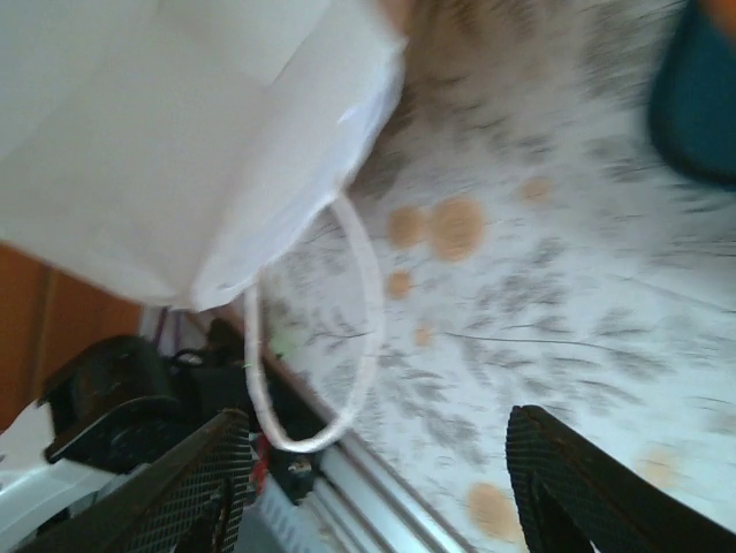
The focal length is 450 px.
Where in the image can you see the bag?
(173, 127)

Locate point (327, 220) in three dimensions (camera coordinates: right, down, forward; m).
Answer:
(-0.032, -0.044, 0.357)

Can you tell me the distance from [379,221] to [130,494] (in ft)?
0.870

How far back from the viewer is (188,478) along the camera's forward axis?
7.4cm

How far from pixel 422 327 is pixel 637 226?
0.434ft

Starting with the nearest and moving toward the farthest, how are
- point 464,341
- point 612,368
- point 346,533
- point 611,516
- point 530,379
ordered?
point 611,516 < point 612,368 < point 530,379 < point 464,341 < point 346,533

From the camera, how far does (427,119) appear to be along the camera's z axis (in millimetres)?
290

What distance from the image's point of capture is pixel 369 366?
31.3cm

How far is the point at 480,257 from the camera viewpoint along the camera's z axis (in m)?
0.256

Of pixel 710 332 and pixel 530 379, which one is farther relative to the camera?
pixel 530 379

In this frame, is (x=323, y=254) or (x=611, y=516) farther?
(x=323, y=254)

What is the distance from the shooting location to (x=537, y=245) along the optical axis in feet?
0.761

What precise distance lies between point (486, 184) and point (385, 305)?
0.342ft

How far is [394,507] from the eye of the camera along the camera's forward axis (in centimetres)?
28.5

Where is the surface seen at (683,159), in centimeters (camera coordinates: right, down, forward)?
(13.1, -4.8, 18.3)

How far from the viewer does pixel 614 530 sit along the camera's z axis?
0.062m

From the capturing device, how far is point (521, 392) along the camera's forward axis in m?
0.233

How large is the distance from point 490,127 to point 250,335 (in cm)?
28.0
